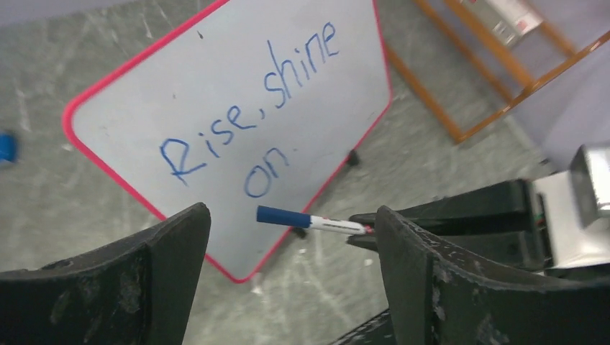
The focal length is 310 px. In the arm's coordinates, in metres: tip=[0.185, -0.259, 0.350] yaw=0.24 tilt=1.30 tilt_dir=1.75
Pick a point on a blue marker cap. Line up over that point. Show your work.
Blue marker cap: at (274, 215)
Where the gripper would land: (254, 276)
Offset right in the image ≈ -0.001 m
Offset up in the image ≈ 0.019 m
Image right, in the arm's axes = (cos(yaw), sin(yaw)) = (cos(0.24), sin(0.24)) = (0.971, 0.238)
Image up, in the arm's axes = (-sin(yaw), cos(yaw)) = (-0.238, 0.971)
Move = offset right × image right + offset up × image up = -0.001 × (0.971, 0.238) + 0.019 × (-0.238, 0.971) = (-0.005, 0.018) m
Target = tip + move = (0.185, -0.259) + (-0.005, 0.018) = (0.180, -0.241) m
Distance to move = √((-0.005)² + 0.018²) = 0.019 m
Lined up already (within 0.02 m)? 0.019 < 0.02, so yes
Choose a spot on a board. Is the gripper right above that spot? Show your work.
Board: at (227, 120)
Where the gripper would land: (254, 276)
Offset right in the image ≈ -0.049 m
Offset up in the image ≈ 0.141 m
Image right, in the arm's axes = (cos(yaw), sin(yaw)) = (cos(0.24), sin(0.24)) = (0.971, 0.238)
Image up, in the arm's axes = (-sin(yaw), cos(yaw)) = (-0.238, 0.971)
Move = offset right × image right + offset up × image up = -0.049 × (0.971, 0.238) + 0.141 × (-0.238, 0.971) = (-0.081, 0.125) m
Target = tip + move = (0.185, -0.259) + (-0.081, 0.125) = (0.104, -0.134) m
Distance to move = √((-0.081)² + 0.125²) = 0.149 m
Lined up (within 0.02 m)? 0.149 ≥ 0.02, so no
